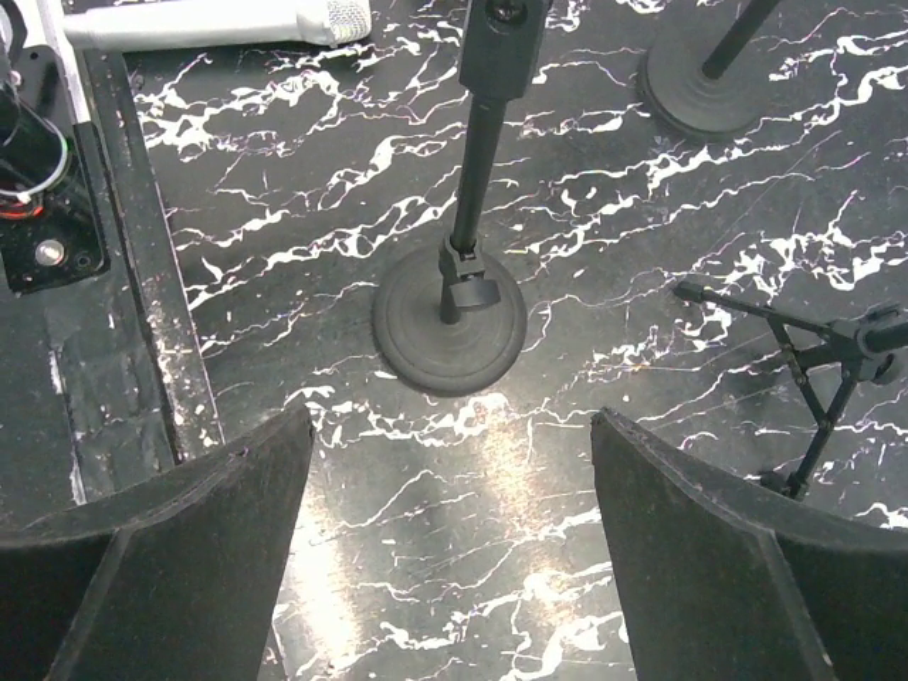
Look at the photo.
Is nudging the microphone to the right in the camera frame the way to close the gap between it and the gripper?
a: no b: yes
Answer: b
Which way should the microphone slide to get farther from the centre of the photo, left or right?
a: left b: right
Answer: a
